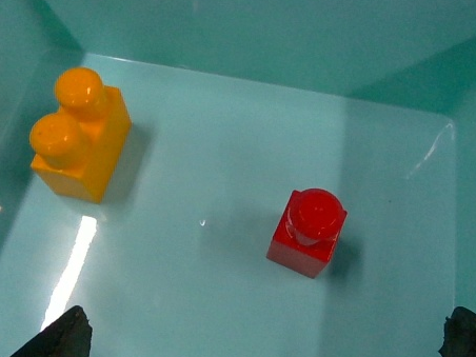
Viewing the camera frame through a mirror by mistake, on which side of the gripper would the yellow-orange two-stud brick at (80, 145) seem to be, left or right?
Right.

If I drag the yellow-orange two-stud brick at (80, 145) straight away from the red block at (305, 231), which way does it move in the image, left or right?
Left.

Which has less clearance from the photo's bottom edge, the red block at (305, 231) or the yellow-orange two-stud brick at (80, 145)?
The red block.

